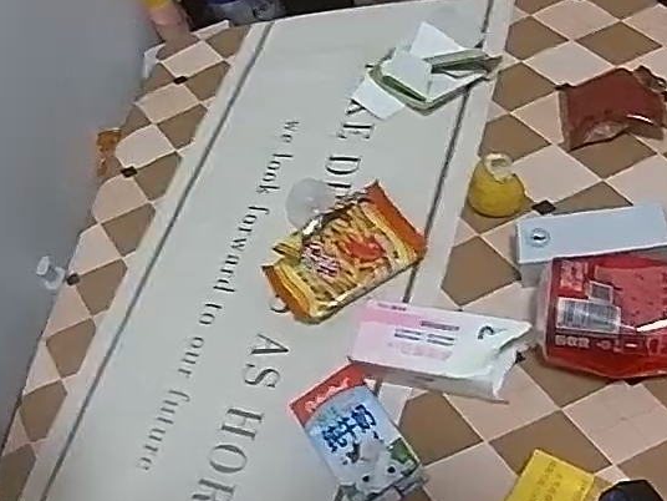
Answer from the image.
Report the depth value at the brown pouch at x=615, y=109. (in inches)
21.8 in
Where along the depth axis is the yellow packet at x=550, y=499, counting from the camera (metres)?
0.423 m
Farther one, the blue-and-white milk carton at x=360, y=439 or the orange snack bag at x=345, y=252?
the orange snack bag
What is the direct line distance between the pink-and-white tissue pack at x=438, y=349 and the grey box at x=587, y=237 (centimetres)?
12.8 cm
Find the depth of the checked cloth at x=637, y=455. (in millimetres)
419 mm
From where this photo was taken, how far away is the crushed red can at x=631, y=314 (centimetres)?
43.0 cm
